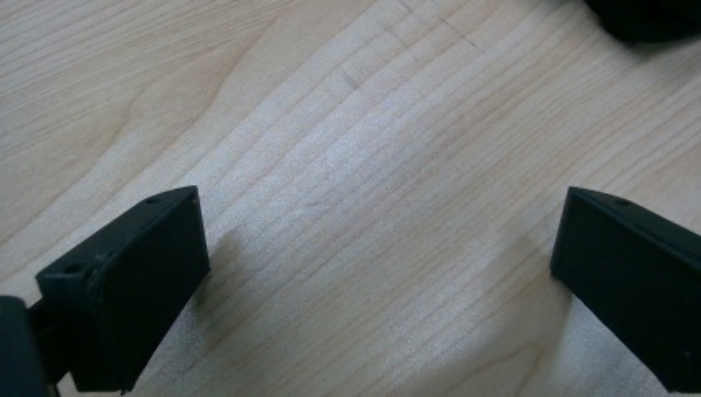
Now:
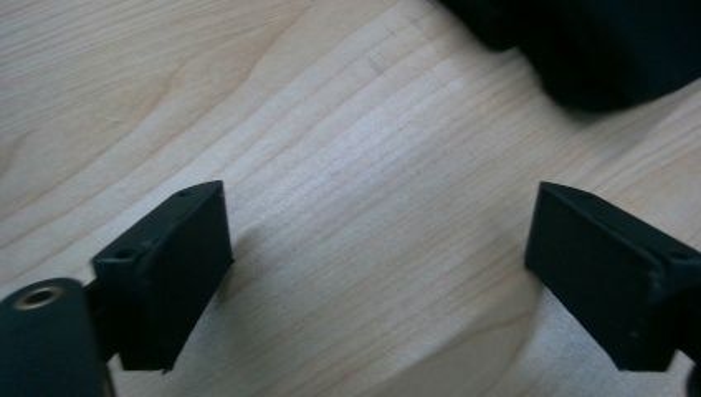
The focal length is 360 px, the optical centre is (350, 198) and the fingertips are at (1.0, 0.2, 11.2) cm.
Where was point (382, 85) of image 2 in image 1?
[359, 101]
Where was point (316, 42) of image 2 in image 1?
[285, 57]
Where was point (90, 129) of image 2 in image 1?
[42, 172]
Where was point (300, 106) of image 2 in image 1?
[272, 130]
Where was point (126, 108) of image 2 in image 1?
[81, 144]
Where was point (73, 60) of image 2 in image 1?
[20, 93]
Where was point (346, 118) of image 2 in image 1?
[322, 140]
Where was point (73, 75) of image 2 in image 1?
[21, 110]
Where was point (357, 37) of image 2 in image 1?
[329, 49]
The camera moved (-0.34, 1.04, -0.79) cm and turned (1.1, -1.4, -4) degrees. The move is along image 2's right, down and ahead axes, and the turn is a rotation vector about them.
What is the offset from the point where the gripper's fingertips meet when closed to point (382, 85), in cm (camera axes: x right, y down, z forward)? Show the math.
In image 1: (359, 101)
Lens distortion: small
With the camera's turn undone = (359, 101) rotated by (-1.1, 1.4, 4) degrees = (374, 109)
Disparity in y = 109 − 85 = 24 px
Pixels from centre = 109 − 198 = -89 px
Depth = (focal length × move down − pixels from centre × move ahead) ÷ disparity = (360 × 1.04 − (-89) × (-0.79)) ÷ 24 = (374.4 − 70.31) ÷ 24 = 304.09 ÷ 24 = 12.7 cm
Right of the camera = (x − centre x) × depth ÷ focal length = (382 − 350) × 12.7 ÷ 360 = 1.1 cm
Down from the camera = (y − centre y) × depth ÷ focal length = (85 − 198) × 12.7 ÷ 360 = -4.0 cm
From the fingertips = (right, down, depth) − fingertips = (1.1, -4.0, 12.7) − (1.0, 0.2, 11.2) = (0.1, -4.2, 1.5) cm
Between the fingers? no
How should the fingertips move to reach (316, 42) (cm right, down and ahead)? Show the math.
In image 1: (285, 57)
Lens distortion: small
With the camera's turn undone = (285, 57) rotated by (-1.1, 1.4, 4) degrees = (304, 62)
Disparity in y = 62 − 42 = 20 px
Pixels from centre = 62 − 198 = -136 px
Depth = (focal length × move down − pixels from centre × move ahead) ÷ disparity = (360 × 1.04 − (-136) × (-0.79)) ÷ 20 = (374.4 − 107.44) ÷ 20 = 266.96 ÷ 20 = 13.3 cm
Right of the camera = (x − centre x) × depth ÷ focal length = (316 − 350) × 13.3 ÷ 360 = -1.3 cm
Down from the camera = (y − centre y) × depth ÷ focal length = (42 − 198) × 13.3 ÷ 360 = -5.8 cm
From the fingertips = (right, down, depth) − fingertips = (-1.3, -5.8, 13.3) − (1.0, 0.2, 11.2) = (-2.3, -6.0, 2.1) cm
Between the fingers? no
